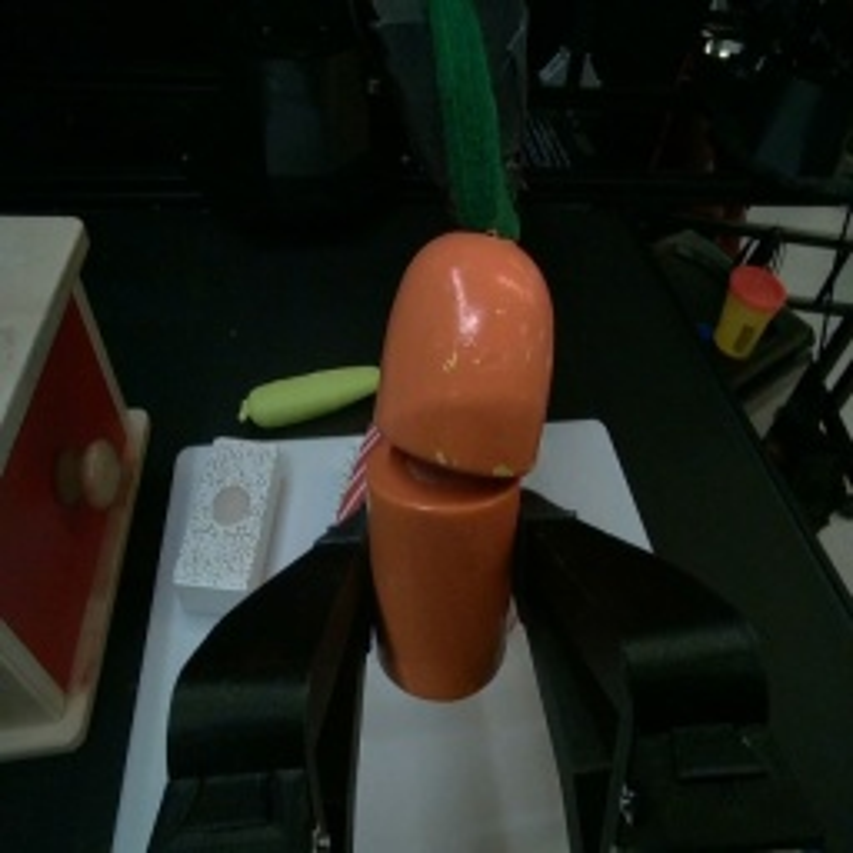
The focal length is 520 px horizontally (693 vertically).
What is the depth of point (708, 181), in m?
0.58
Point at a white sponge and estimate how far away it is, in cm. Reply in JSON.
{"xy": [224, 548], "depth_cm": 25.8}
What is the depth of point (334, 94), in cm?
42.8
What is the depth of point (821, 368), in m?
1.70
